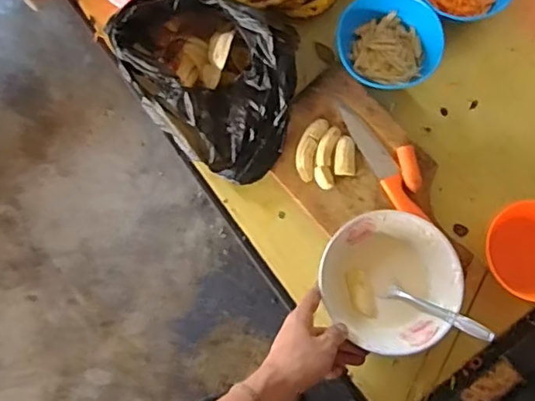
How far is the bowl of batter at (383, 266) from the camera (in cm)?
69.3
